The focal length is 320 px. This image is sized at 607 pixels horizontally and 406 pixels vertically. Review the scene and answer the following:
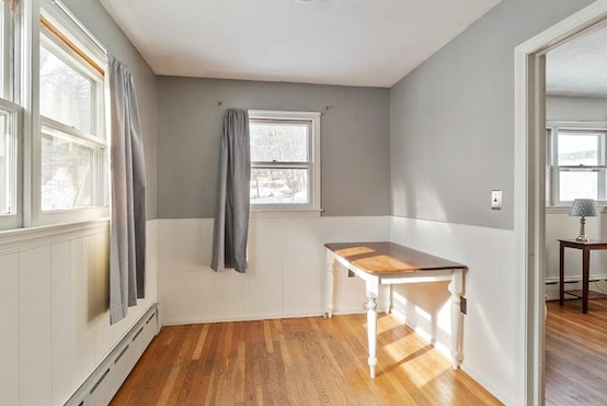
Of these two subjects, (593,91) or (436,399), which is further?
(593,91)

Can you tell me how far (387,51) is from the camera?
8.34ft

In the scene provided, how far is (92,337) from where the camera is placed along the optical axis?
1758 millimetres

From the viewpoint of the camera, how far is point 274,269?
318cm

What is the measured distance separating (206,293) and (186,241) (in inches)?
20.7

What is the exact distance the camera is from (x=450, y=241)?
2.36 m

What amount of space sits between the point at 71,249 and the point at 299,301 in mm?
2116

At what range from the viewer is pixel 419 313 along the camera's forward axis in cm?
280

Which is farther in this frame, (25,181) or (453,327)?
(453,327)

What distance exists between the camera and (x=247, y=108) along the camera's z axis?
314cm

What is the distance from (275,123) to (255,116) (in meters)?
0.21

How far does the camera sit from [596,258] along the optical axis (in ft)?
12.4

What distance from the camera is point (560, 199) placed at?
381 centimetres

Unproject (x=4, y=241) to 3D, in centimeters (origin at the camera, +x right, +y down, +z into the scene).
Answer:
(-103, 13, 113)

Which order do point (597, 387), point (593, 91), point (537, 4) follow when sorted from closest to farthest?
1. point (537, 4)
2. point (597, 387)
3. point (593, 91)

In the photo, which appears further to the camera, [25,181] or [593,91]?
[593,91]

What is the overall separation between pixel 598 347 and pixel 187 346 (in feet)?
10.6

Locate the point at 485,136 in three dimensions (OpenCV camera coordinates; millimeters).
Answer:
(1145, -415, 2020)

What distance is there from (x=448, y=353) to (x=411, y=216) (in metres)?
1.16

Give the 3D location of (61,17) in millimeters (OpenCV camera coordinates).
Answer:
(-1107, -850, 1511)

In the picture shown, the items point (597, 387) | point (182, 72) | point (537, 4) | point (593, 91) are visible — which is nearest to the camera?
point (537, 4)

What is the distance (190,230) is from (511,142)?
264 cm

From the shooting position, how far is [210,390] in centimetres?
198
